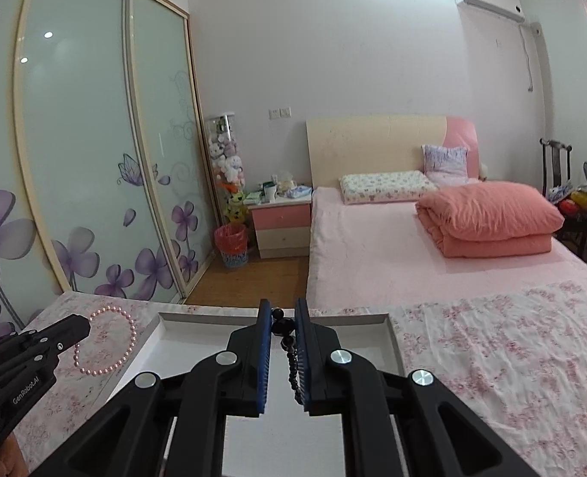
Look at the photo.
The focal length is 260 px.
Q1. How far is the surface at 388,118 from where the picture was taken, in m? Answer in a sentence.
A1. The camera is separated from the surface at 388,118 by 1.844m.

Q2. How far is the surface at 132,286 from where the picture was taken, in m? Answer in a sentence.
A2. The camera is separated from the surface at 132,286 by 1.222m.

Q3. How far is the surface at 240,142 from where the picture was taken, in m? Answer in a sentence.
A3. The camera is separated from the surface at 240,142 by 2.094m.

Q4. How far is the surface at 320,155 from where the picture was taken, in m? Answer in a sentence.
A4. The camera is separated from the surface at 320,155 by 2.006m.

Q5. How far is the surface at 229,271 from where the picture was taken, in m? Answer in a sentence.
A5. The camera is separated from the surface at 229,271 by 1.999m.

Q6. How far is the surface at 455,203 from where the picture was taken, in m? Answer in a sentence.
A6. The camera is separated from the surface at 455,203 by 0.985m.

